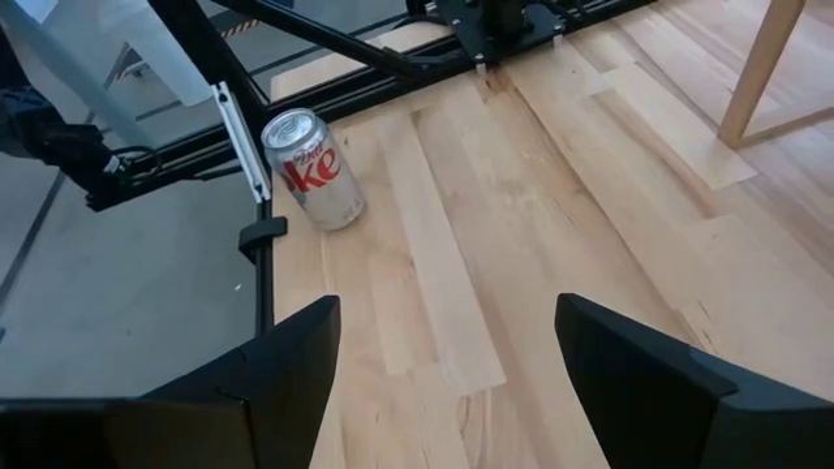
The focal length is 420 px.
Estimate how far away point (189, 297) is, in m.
1.596
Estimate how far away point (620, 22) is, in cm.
55.2
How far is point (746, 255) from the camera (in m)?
0.334
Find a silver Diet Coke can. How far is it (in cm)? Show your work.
Position in the image: (305, 158)
Opposite edges: (281, 113), (342, 225)
Span in pixels = √((342 − 281)² + (225 − 113)²) = 128 px
Physical span ≈ 12.7 cm
Distance from the camera = focal length × physical span ÷ span in pixels = 420 × 12.7 ÷ 128 = 41.7 cm
